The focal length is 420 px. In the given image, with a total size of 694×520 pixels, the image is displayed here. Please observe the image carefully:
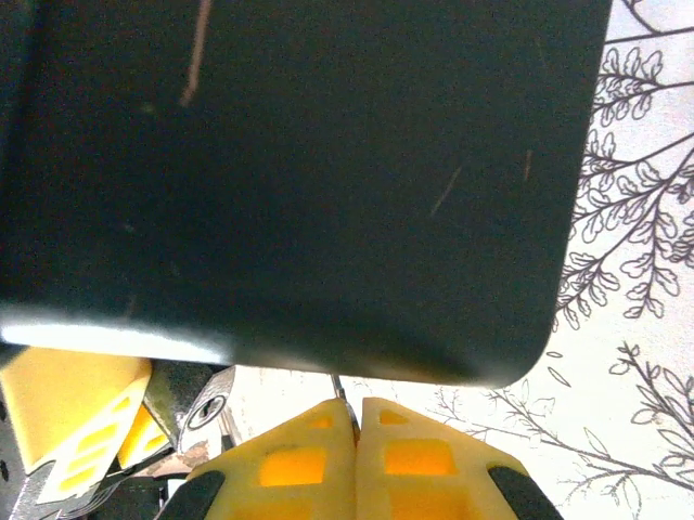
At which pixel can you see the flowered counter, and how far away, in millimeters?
(640, 325), 71 millimeters

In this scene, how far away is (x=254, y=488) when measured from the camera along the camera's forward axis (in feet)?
0.20

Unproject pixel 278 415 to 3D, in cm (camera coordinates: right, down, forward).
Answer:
(-5.1, 11.1, 30.0)

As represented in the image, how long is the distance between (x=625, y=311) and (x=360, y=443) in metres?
0.05

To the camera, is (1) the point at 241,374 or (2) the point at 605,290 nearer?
(2) the point at 605,290

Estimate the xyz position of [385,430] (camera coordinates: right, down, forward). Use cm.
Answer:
(0.6, 3.0, 7.5)

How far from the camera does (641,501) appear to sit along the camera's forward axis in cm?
7.3

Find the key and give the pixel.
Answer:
(338,386)

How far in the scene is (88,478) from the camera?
125 mm

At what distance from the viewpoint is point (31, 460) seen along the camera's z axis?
0.332 feet

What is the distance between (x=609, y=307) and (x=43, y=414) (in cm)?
12.9

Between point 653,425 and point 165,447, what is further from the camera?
point 165,447

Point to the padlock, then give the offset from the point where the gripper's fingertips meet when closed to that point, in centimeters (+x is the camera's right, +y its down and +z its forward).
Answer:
[202,408], offset (-3.8, 0.1, 1.1)

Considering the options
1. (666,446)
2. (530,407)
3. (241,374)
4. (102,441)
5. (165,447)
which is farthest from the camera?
(241,374)

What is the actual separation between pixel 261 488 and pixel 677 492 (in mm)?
66

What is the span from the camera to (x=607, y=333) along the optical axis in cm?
7.7

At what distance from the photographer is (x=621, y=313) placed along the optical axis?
7.4 centimetres

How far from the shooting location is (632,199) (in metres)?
0.07

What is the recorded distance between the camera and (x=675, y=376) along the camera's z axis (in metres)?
0.07

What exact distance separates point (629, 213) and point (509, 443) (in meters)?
0.06

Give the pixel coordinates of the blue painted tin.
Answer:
(304, 173)
